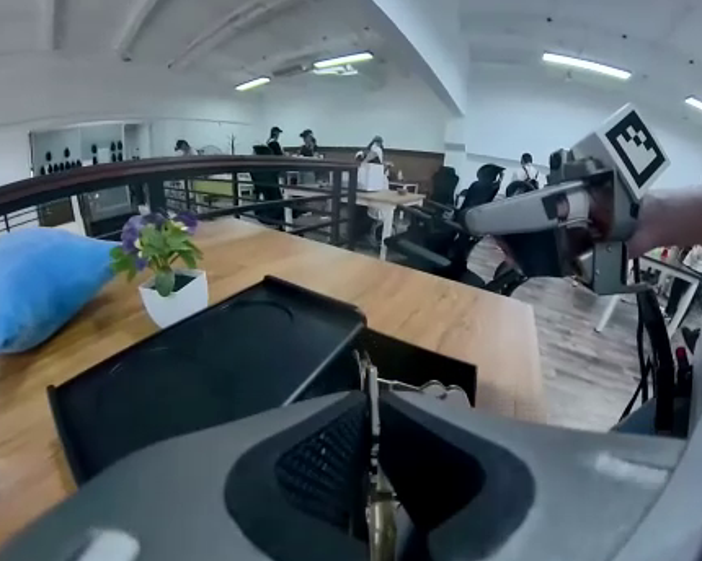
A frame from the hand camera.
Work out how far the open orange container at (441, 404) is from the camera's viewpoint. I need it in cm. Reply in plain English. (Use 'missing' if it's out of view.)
missing

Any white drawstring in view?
No.

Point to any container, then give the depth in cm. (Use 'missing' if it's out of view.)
(209, 371), 17.2cm

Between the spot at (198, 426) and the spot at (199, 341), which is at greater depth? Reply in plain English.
From the camera's viewpoint, the farther of the spot at (198, 426) and the spot at (199, 341) is the spot at (199, 341).

